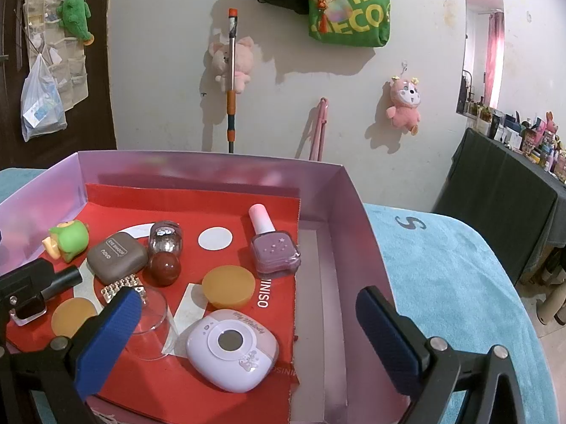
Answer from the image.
Does the width of the mauve nail polish bottle fall short of 20 mm? Reply YES or NO. -> NO
The spot occupied by the green-yellow toy at [68, 238] is where the mauve nail polish bottle at [274, 249] needs to end up; what move in the camera's left/right, up/down and forward/back directions gets it there? [mm] -> left: 180; up: 6; back: 8
